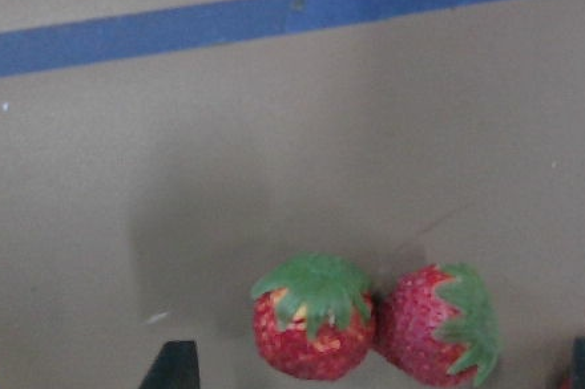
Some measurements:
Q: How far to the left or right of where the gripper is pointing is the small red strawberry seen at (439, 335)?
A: right: 0.013 metres
